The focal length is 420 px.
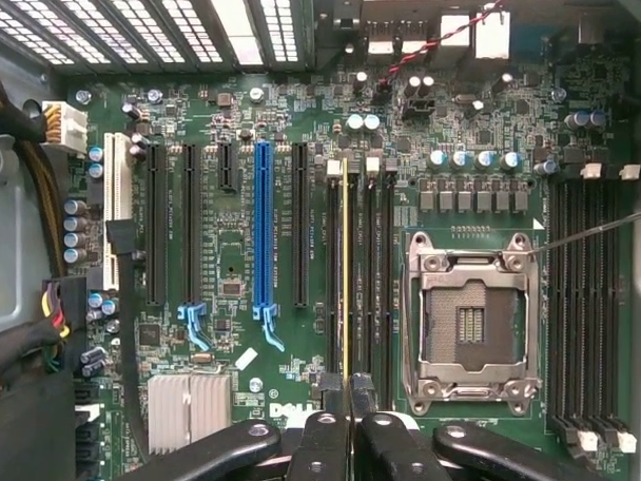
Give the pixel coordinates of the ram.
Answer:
[346,264]

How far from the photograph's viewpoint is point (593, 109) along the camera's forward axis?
23.7 centimetres

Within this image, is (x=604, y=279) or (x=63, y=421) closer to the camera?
(x=63, y=421)

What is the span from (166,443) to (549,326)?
0.737 feet

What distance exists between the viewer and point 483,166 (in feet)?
0.75

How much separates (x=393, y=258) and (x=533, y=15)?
5.73 inches

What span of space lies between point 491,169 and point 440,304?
0.08 m

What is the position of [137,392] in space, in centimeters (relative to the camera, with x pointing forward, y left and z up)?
(23.4, 10.5, -8.8)

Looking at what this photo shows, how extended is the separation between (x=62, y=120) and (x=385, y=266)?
18.9 cm

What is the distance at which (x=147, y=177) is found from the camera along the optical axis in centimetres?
22.9

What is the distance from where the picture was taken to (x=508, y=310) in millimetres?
232

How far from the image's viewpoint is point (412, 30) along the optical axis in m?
0.22

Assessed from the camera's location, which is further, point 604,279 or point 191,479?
point 604,279

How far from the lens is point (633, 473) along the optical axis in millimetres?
231

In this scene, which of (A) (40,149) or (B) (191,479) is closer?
(B) (191,479)

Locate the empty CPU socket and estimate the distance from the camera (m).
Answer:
(470,318), 0.233 m

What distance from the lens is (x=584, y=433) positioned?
0.22m

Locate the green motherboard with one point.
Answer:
(224, 295)

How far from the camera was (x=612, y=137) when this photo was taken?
236 millimetres

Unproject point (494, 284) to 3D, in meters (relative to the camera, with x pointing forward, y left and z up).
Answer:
(0.230, -0.097, -0.024)
